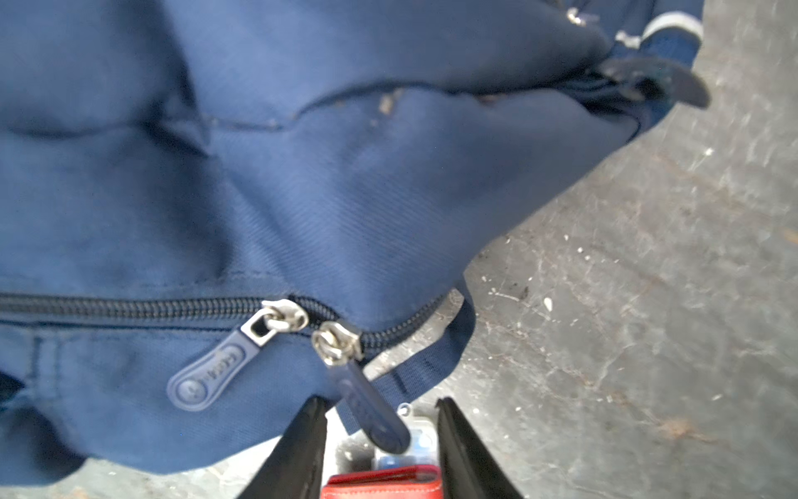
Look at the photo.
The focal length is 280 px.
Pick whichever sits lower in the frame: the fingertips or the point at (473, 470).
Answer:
the point at (473, 470)
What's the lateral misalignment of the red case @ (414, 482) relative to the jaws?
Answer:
right by 1.5 cm
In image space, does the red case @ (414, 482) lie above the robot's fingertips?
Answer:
no
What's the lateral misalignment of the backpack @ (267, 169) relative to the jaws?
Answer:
left by 2.4 cm
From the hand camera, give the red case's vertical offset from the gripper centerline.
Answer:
down by 10.5 cm
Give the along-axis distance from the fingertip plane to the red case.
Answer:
approx. 3.0 cm
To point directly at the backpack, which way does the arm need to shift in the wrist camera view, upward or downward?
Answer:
up
